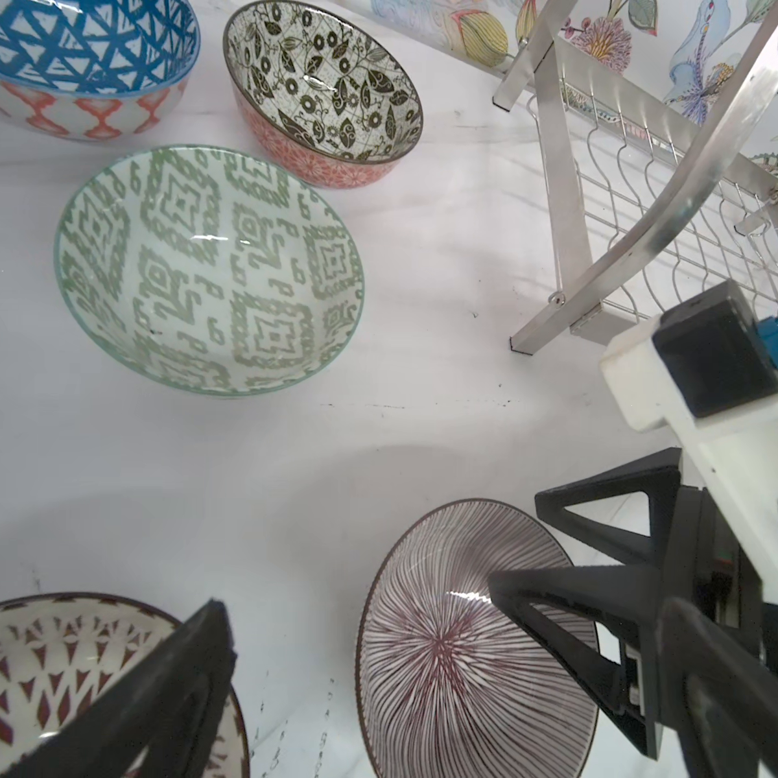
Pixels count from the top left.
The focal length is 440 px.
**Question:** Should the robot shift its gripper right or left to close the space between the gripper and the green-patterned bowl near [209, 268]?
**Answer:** left

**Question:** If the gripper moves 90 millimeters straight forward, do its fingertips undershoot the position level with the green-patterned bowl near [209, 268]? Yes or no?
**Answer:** yes

